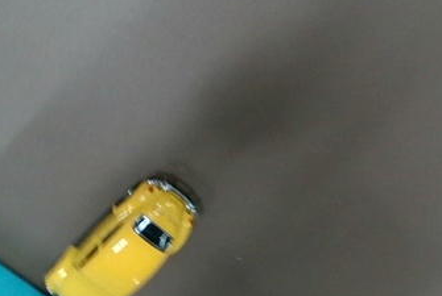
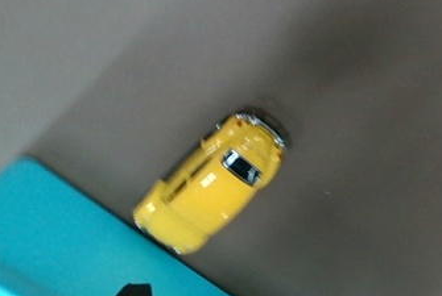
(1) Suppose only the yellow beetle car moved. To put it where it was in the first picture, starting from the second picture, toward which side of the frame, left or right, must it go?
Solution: left
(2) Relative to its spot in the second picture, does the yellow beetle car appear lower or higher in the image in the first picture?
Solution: lower
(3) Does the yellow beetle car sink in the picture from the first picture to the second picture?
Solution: no
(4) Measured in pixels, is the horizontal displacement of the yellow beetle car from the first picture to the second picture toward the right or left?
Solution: right
